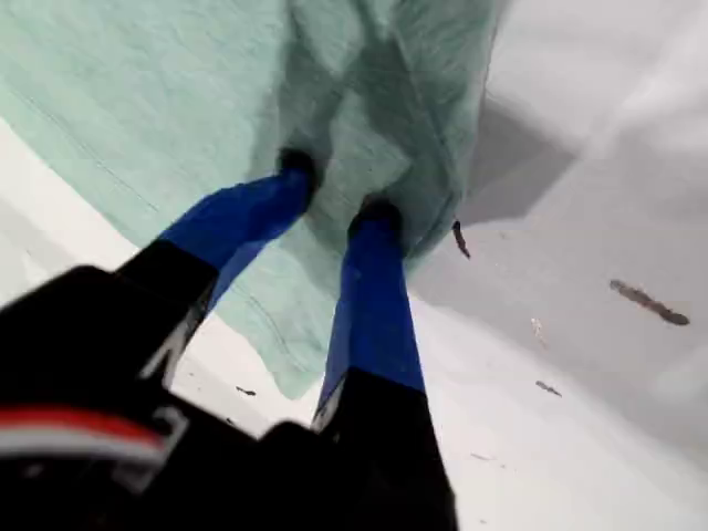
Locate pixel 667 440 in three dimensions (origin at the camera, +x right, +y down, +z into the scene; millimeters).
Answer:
(87, 48, 151)

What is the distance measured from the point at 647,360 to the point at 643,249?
0.033m

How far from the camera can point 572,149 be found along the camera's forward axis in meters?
0.122

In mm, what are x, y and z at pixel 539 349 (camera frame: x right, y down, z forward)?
(55, 24, 160)

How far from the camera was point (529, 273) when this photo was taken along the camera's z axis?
0.147 metres

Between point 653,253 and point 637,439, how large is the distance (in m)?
0.063

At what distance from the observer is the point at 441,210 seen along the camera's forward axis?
14.1cm

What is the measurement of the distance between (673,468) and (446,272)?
0.084m

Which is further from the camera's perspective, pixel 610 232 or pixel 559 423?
pixel 559 423

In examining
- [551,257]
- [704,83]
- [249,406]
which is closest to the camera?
[704,83]

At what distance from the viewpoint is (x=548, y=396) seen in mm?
168

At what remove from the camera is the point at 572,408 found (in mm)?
165

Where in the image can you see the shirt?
(167,100)

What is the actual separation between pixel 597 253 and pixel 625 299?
0.54 inches

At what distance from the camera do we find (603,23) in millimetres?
105

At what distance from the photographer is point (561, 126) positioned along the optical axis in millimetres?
121

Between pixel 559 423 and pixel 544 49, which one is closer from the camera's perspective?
pixel 544 49

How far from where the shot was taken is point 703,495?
155 mm
